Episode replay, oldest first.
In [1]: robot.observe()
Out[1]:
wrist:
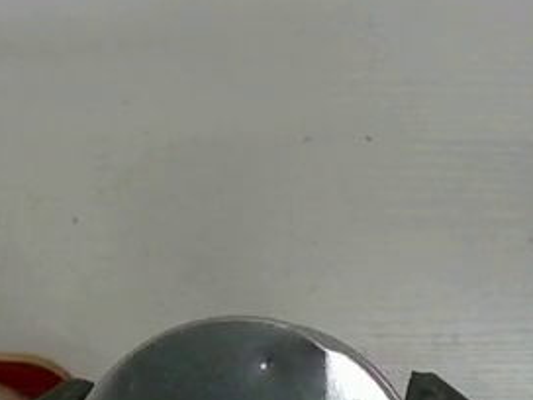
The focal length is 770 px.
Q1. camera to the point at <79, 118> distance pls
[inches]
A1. 12.7 in

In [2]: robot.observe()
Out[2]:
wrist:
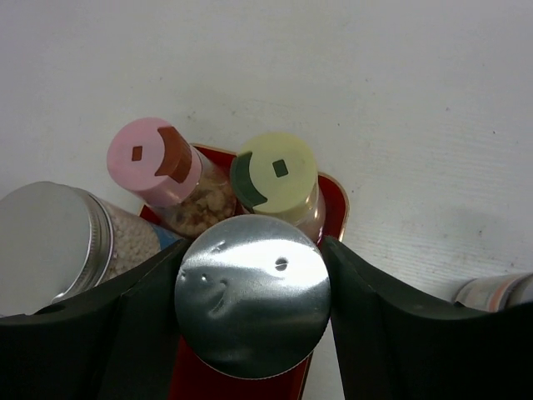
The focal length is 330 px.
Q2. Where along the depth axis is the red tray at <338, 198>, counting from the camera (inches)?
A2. 10.3 in

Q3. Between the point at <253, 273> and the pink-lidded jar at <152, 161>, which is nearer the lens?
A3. the point at <253, 273>

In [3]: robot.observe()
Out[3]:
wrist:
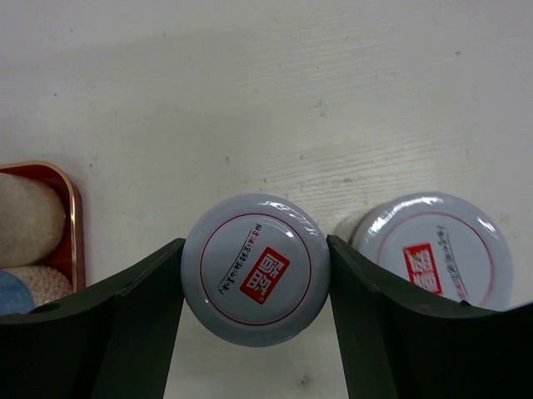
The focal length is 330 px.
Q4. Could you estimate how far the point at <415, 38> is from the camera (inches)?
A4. 9.3 in

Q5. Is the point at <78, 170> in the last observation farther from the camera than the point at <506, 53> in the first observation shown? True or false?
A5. false

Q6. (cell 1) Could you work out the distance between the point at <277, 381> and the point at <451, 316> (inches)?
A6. 7.1 in

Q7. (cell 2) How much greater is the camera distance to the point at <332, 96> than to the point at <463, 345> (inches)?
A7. 10.3 in

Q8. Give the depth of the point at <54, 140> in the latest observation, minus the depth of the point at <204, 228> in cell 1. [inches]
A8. -2.1 in

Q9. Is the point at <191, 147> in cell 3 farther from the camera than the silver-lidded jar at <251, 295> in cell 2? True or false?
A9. true

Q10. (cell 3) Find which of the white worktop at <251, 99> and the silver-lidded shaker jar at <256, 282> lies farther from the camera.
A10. the white worktop

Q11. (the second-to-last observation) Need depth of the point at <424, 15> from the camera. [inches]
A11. 12.6 in

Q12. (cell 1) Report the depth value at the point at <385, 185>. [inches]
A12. 11.8 in

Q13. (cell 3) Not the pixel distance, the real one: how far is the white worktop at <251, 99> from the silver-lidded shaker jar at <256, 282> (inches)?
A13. 6.1 in

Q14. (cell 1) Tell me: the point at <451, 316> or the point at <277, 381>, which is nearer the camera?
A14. the point at <277, 381>

